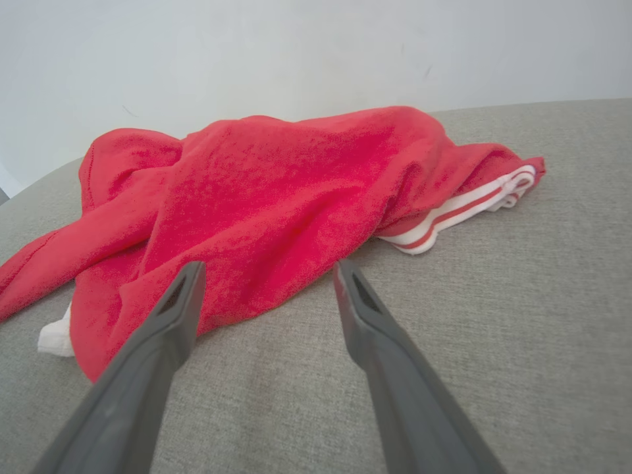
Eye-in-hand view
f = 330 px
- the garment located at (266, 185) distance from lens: 18.1 centimetres
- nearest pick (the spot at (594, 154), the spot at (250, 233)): The spot at (250, 233)
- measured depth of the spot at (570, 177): 20.3 centimetres
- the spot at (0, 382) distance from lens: 16.7 centimetres
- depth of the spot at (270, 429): 12.7 centimetres
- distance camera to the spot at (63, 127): 68.0 centimetres
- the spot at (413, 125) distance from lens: 17.6 centimetres
